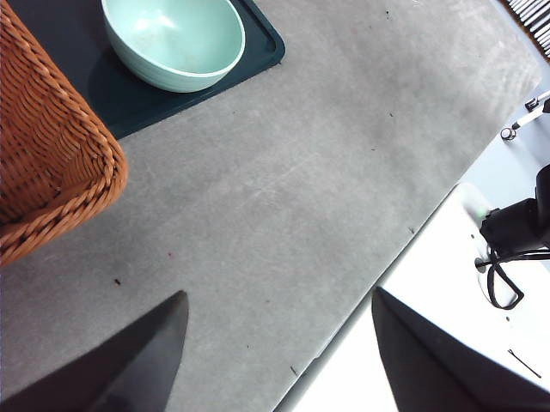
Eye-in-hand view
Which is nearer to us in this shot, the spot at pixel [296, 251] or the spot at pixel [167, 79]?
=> spot at pixel [167, 79]
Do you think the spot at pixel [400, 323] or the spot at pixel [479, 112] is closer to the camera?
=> spot at pixel [400, 323]
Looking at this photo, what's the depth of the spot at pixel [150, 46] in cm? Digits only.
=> 37.6
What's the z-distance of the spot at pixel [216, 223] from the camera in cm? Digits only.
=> 34.3
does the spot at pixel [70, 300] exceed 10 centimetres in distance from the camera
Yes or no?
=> Yes.
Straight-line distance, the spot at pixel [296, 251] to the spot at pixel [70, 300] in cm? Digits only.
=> 19.1
